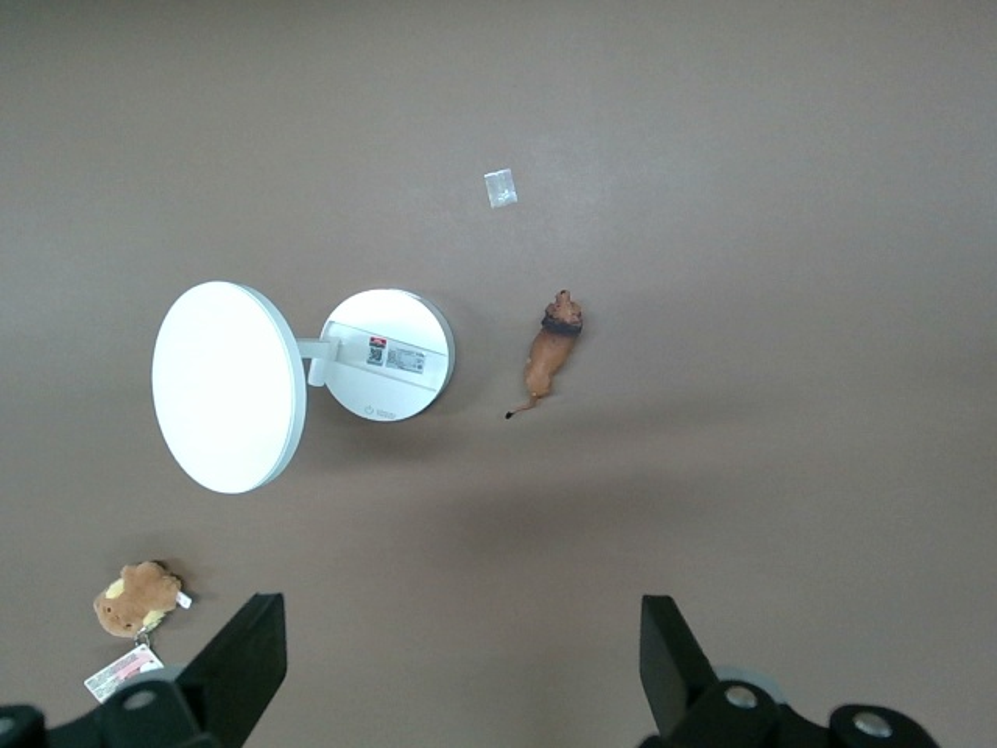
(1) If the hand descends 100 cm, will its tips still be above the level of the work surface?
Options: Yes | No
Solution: No
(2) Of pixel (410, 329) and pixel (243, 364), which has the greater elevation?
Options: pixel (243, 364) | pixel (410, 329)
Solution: pixel (243, 364)
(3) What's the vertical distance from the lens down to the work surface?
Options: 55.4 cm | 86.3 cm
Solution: 55.4 cm
